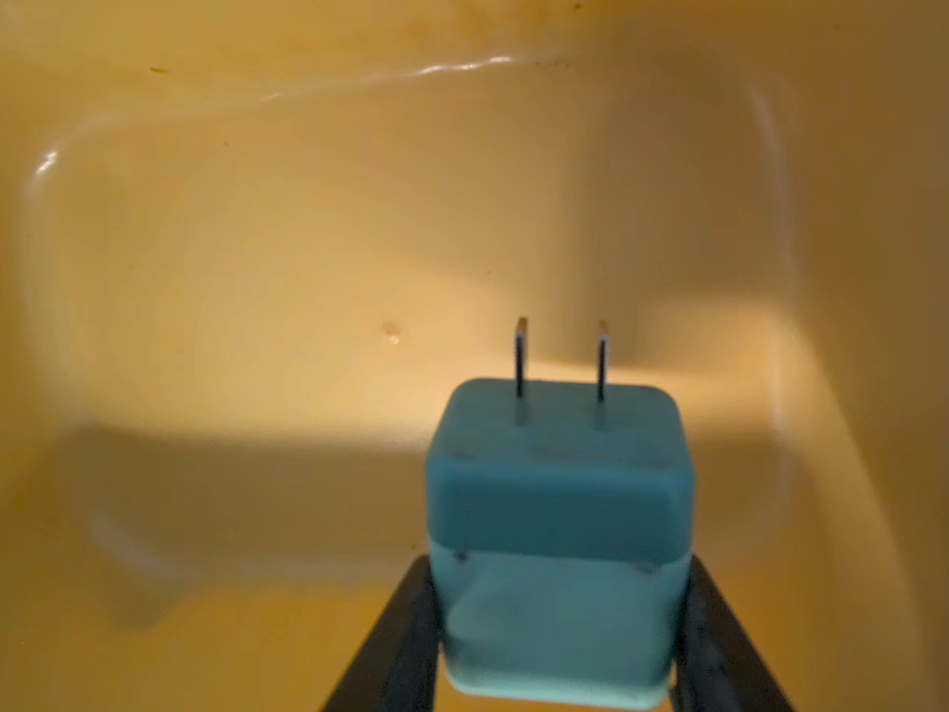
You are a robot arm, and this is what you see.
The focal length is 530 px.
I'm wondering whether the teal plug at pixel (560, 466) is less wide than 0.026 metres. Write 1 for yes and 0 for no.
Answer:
0
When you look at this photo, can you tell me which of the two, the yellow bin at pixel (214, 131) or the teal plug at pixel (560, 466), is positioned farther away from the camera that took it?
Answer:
the yellow bin
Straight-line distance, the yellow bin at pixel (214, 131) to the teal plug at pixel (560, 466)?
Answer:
roughly 0.136 metres
